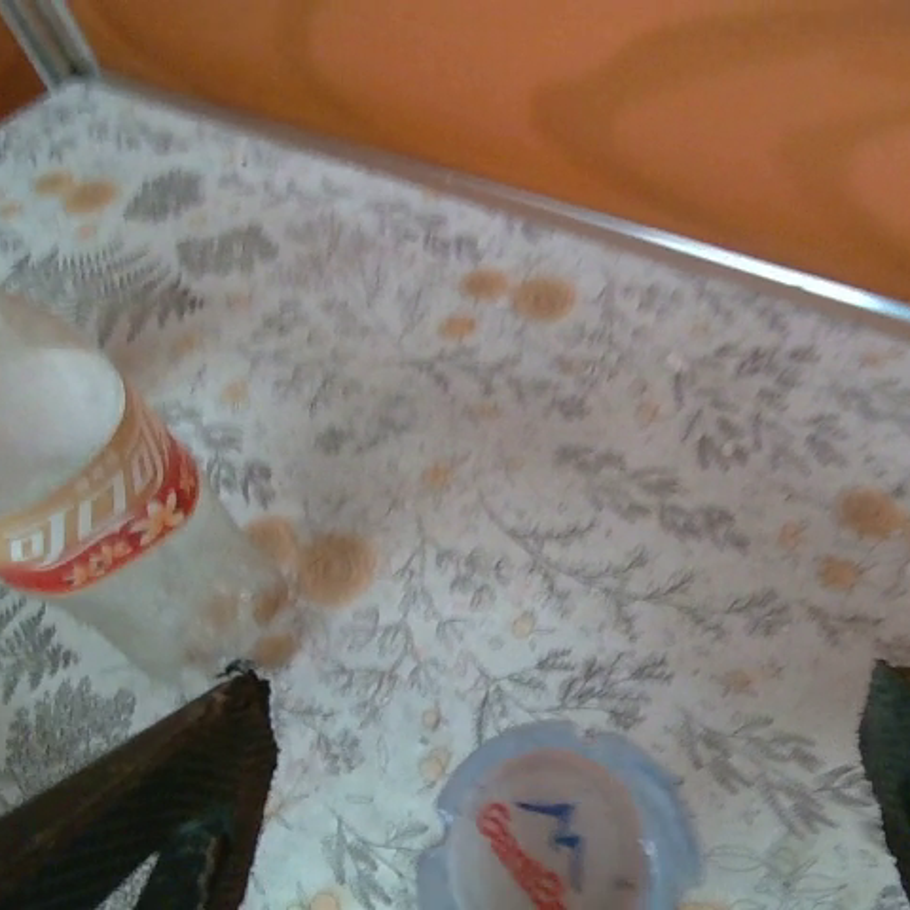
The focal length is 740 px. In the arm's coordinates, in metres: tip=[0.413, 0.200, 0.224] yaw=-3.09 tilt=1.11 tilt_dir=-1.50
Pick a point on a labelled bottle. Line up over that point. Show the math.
Labelled bottle: pixel (78, 501)
Where the gripper would land: (590, 902)
Error right in the picture ≈ -0.134 m
Error up in the picture ≈ 0.079 m
Picture right, in the arm's axes = (cos(yaw), sin(yaw)) = (cos(-3.09), sin(-3.09)) = (-0.999, -0.052)
Picture up, in the arm's axes = (-sin(yaw), cos(yaw)) = (0.052, -0.999)
Move = error right × picture right + error up × picture up = -0.134 × (-0.999, -0.052) + 0.079 × (0.052, -0.999) = (0.138, -0.072) m
Target = tip + move = (0.413, 0.200) + (0.138, -0.072) = (0.551, 0.128) m
Length of the move = √(0.138² + (-0.072)²) = 0.156 m
Already lined up (within 0.02 m)? 0.156 ≥ 0.02, so no
